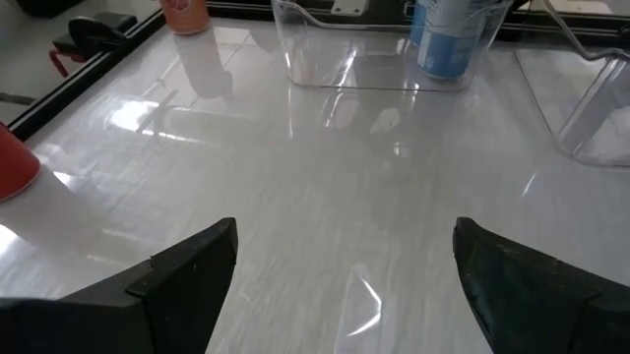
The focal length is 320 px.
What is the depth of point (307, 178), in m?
0.315
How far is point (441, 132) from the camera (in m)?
0.350
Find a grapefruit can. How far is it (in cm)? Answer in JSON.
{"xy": [187, 16], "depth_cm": 49.6}
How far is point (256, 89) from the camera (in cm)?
41.4
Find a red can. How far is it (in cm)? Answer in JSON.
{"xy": [18, 160], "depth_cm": 30.2}
